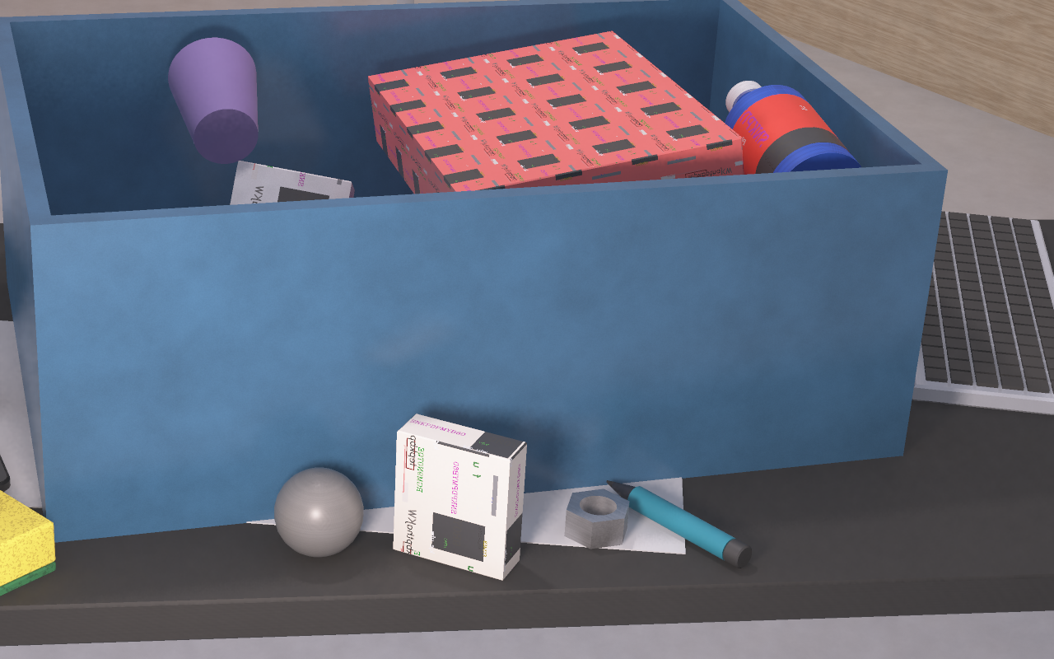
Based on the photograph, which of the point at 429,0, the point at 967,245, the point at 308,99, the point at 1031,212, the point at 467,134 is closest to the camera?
the point at 467,134

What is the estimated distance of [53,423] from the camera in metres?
1.267

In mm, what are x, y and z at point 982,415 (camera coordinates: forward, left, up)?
(1531, -341, -64)

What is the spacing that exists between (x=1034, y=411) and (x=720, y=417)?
0.279 m

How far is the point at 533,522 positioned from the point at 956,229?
0.626m

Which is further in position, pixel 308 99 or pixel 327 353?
pixel 308 99

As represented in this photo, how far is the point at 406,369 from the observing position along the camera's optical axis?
52.00 inches

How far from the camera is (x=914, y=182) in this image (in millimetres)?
1369

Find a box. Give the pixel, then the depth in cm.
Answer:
(459, 496), 127.8 cm

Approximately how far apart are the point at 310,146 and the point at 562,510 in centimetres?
43.7

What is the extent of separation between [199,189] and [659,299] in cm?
46.4

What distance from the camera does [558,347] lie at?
134.6cm

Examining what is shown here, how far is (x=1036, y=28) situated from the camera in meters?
4.286

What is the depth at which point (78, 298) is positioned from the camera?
4.051 feet

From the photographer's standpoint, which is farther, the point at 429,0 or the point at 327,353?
the point at 429,0

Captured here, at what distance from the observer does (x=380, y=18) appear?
5.323ft

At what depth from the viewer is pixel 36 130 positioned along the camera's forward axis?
1583 millimetres

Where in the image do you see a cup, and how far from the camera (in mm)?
(216,98), 1499 mm

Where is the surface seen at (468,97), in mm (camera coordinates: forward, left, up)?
(1516, 44, 172)
